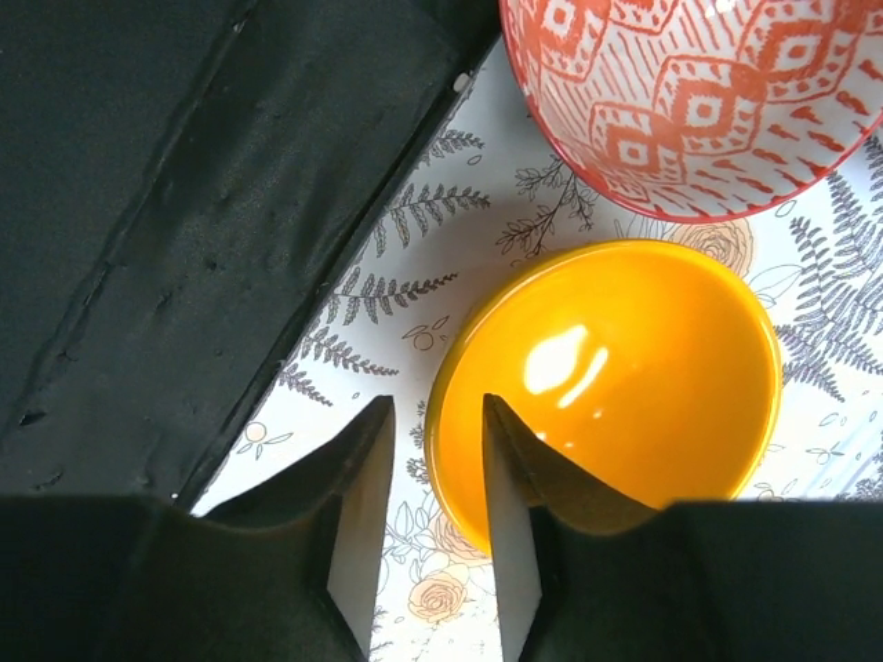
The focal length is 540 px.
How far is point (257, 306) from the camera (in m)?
0.192
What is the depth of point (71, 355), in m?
0.187
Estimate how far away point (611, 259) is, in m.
0.157
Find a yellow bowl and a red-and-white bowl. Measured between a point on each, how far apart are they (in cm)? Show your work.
Yellow bowl: at (632, 350), depth: about 19.3 cm
Red-and-white bowl: at (700, 111), depth: about 17.6 cm
Difference in the image plane: about 8.1 cm
Depth difference = 19.3 - 17.6 = 1.7 cm
Straight-line distance = sqrt(difference in the image plane^2 + depth difference^2) = sqrt(8.1^2 + 1.7^2) = 8.3 cm
